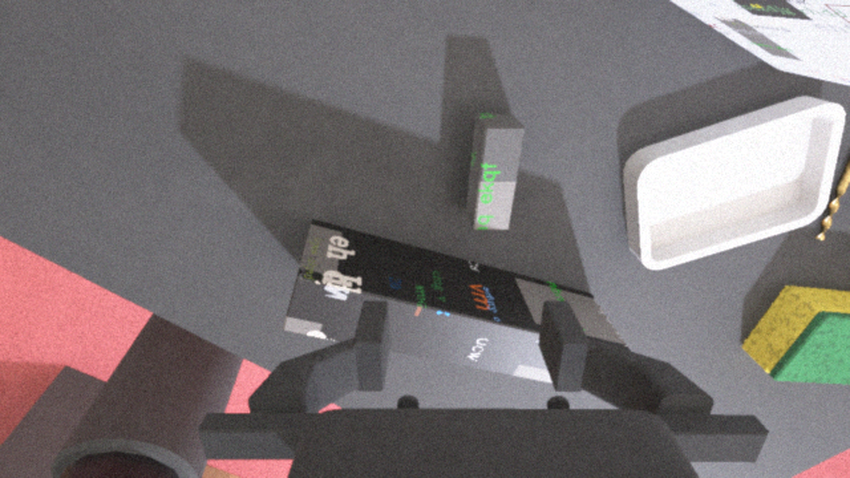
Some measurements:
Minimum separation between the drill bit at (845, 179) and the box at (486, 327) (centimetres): 13.7
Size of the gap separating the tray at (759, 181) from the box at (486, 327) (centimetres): 3.4
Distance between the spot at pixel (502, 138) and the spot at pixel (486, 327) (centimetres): 8.7
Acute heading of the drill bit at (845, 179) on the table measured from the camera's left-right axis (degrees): 84
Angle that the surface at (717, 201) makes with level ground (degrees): 0
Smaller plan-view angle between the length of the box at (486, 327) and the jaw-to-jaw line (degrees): 21
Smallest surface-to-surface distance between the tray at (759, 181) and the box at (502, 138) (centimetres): 6.4
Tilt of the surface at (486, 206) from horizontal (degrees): 0
